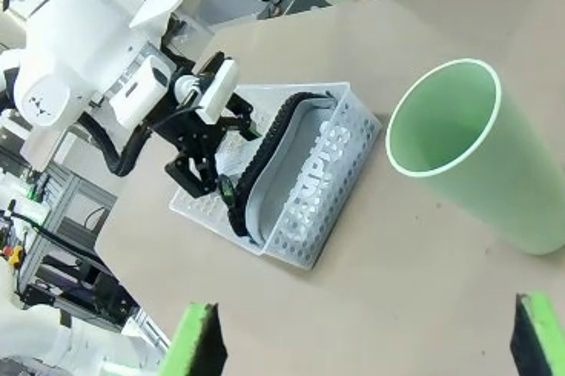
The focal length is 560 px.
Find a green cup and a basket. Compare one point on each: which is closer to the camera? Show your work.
Green cup: at (507, 183), depth ≈ 33.3 cm
Basket: at (315, 183), depth ≈ 58.4 cm
Comparison: 33.3 < 58.4
Closer: green cup
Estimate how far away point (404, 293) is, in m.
0.493
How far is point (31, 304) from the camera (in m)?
2.101
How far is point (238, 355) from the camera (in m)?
0.606
